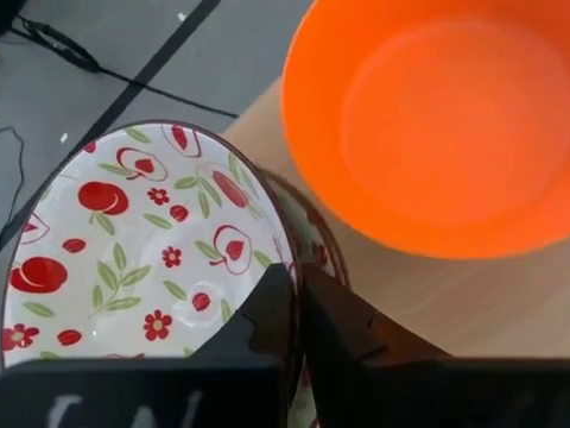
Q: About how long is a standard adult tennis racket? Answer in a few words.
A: About 69 centimetres (27 inches)
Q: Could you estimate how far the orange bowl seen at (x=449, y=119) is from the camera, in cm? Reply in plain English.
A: It's roughly 17.3 cm from the lens.
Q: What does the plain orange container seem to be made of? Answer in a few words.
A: Plastic
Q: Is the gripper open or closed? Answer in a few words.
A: Closed on a plate's rim
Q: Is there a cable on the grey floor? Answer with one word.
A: Yes
